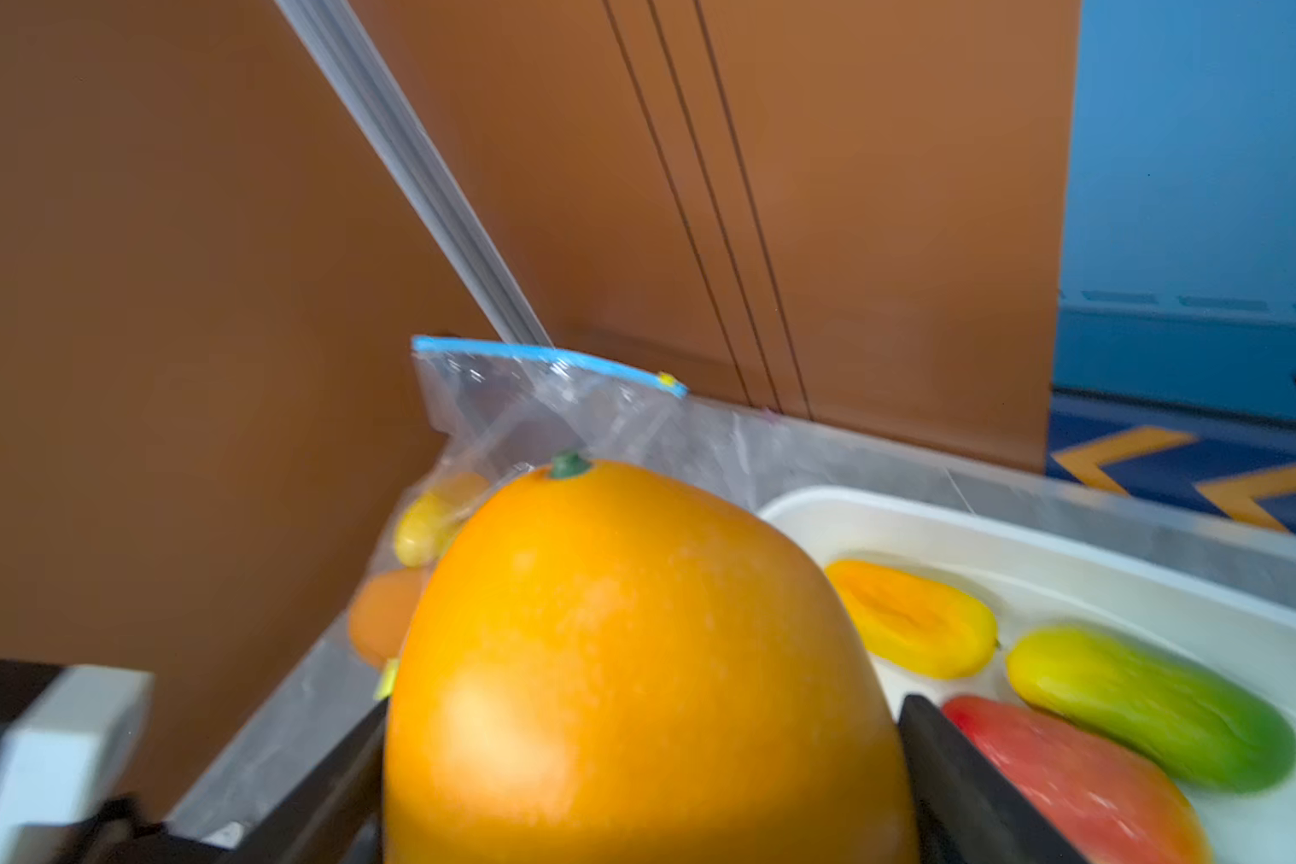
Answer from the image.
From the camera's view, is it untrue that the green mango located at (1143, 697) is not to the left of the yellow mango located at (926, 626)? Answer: no
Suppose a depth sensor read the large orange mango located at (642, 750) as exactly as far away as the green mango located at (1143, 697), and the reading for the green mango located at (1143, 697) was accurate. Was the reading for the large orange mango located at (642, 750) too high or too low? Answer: too high
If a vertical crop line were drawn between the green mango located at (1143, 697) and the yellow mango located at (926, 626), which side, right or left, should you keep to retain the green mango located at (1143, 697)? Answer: right
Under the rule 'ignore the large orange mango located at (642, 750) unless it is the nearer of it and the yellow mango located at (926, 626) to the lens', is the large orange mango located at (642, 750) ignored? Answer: no
